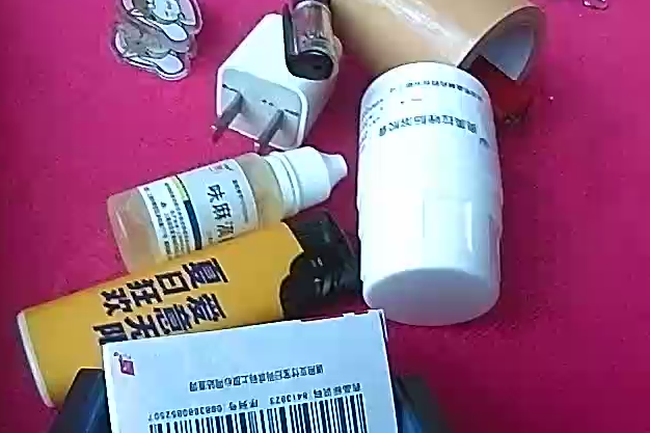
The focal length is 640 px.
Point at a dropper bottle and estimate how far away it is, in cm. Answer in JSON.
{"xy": [215, 207], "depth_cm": 14.7}
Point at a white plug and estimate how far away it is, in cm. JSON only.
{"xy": [277, 87], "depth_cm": 16.6}
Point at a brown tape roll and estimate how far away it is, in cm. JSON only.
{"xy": [423, 4], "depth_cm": 16.5}
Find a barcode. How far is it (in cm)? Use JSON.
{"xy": [256, 425], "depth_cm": 9.5}
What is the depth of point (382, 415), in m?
0.099
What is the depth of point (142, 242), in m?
0.144
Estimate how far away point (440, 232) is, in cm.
12.9
